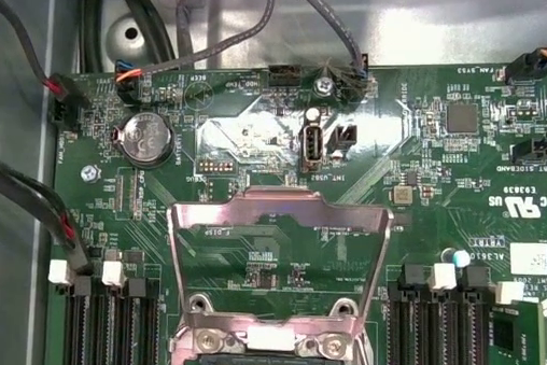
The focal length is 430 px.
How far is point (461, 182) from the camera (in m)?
0.165
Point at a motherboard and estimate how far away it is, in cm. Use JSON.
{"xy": [446, 149], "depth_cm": 16.5}
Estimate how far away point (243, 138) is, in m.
0.169
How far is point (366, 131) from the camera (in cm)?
16.5
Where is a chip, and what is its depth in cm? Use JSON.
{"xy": [463, 114], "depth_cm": 16.4}
